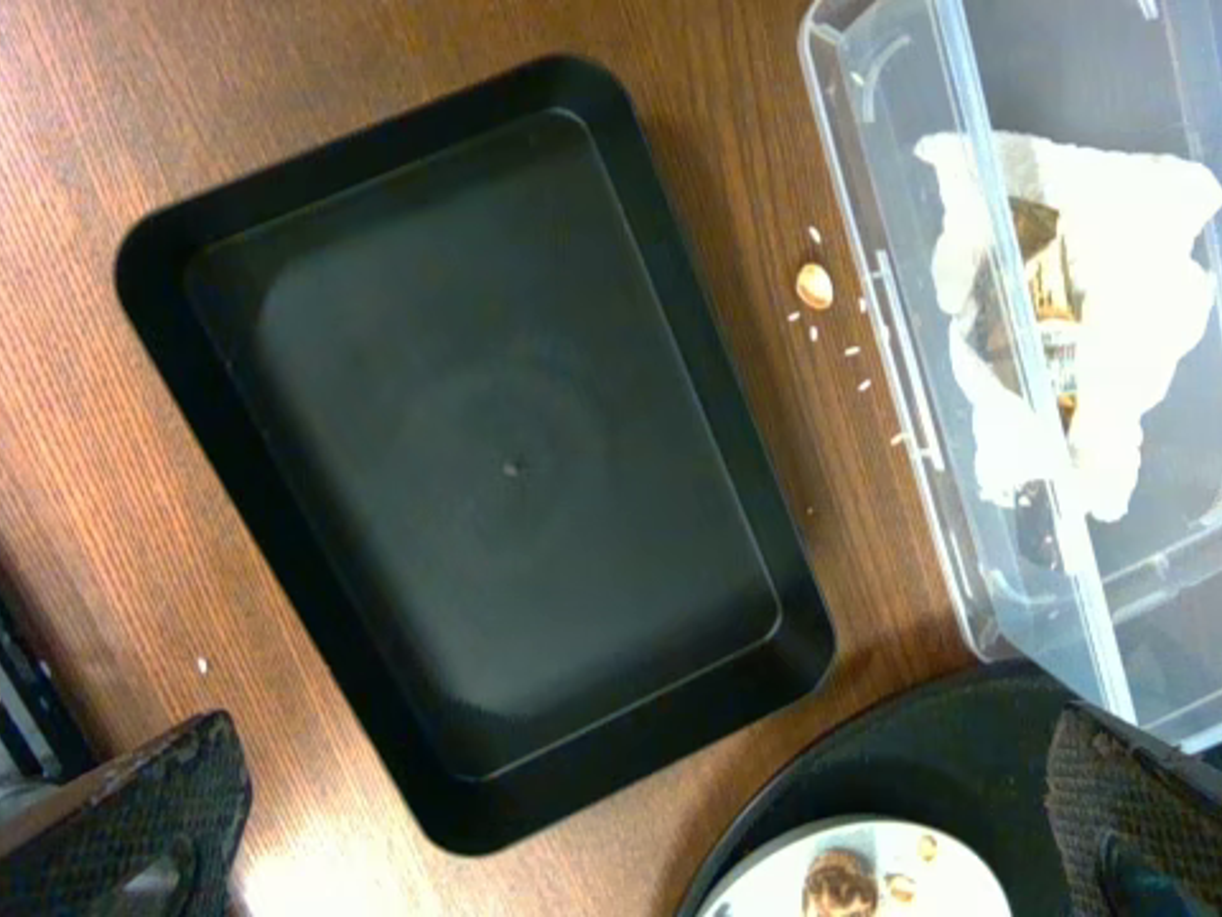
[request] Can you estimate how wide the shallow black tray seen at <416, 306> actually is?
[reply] approximately 19.9 centimetres
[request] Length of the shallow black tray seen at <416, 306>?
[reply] approximately 28.3 centimetres
